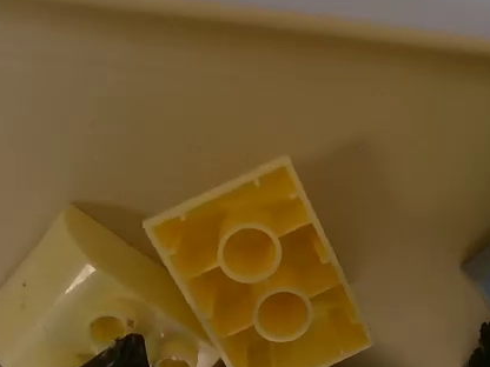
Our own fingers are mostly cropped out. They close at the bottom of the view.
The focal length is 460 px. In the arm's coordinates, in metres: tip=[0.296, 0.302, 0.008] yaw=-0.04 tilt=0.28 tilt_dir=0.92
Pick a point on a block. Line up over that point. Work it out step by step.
Block: at (244, 248)
Spot straight below the gripper: (301, 339)
Error right in the image ~ -0.012 m
Error up in the image ~ 0.021 m
Image right, in the arm's axes = (cos(yaw), sin(yaw)) = (cos(-0.04), sin(-0.04)) = (0.999, -0.040)
Image up, in the arm's axes = (-sin(yaw), cos(yaw)) = (0.040, 0.999)
Move = error right * image right + error up * image up = -0.012 * (0.999, -0.040) + 0.021 * (0.040, 0.999) = (-0.011, 0.021) m
New position = tip + move = (0.296, 0.302) + (-0.011, 0.021) = (0.285, 0.323) m
Length of the move = sqrt((-0.011)**2 + 0.021**2) = 0.024 m
Lined up already (within 0.02 m)? 0.024 >= 0.02, so no
